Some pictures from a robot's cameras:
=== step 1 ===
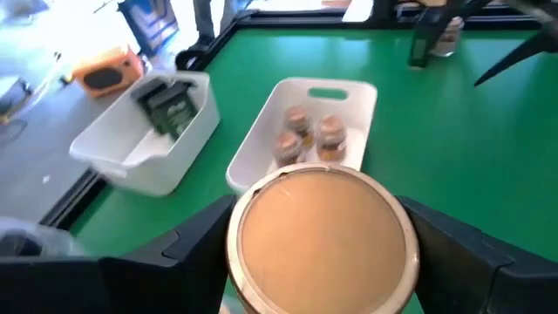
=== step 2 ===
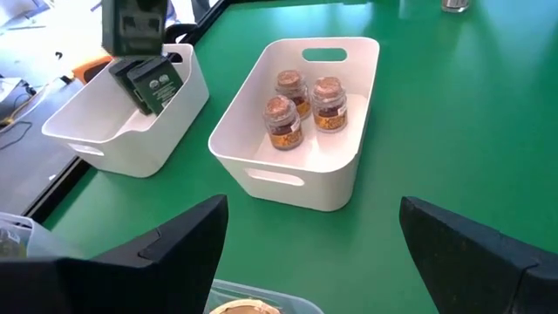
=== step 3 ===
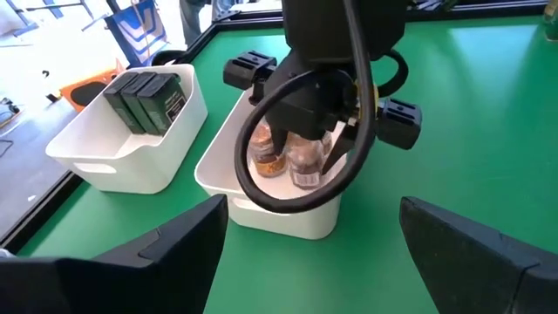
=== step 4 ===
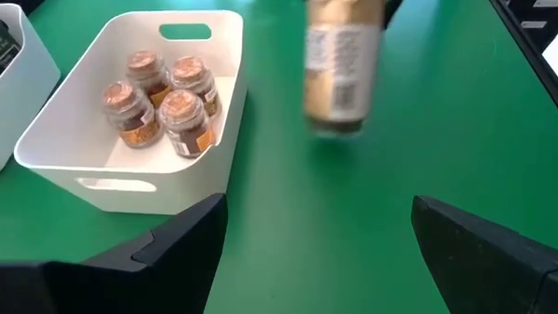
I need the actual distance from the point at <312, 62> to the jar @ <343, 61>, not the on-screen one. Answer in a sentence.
That's roughly 2.5 centimetres.
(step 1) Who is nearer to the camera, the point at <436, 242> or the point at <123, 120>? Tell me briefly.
The point at <436, 242>.
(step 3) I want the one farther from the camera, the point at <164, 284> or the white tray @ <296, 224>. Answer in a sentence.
The white tray @ <296, 224> is the more distant one.
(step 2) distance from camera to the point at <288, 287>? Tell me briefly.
Close to 25.2 centimetres.
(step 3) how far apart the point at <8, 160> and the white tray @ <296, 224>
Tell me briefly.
roughly 294.1 centimetres
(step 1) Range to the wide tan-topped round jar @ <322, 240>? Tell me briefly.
Somewhere near 8.4 centimetres.
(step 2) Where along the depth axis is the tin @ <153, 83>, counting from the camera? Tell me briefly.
Looks like 39.4 centimetres.
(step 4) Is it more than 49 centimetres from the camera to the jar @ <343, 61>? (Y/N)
N.
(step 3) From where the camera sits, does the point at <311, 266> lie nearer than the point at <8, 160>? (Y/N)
Y.
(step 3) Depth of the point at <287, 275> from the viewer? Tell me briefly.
27.4 centimetres, roughly.
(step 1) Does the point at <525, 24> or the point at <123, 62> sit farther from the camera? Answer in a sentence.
The point at <123, 62> is deeper.
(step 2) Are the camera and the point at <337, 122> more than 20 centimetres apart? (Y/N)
Y.
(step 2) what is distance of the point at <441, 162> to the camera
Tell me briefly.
Estimated at 29.6 centimetres.
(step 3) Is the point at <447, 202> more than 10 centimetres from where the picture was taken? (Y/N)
Y.
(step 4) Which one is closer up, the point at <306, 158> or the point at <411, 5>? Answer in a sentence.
The point at <306, 158> is nearer.
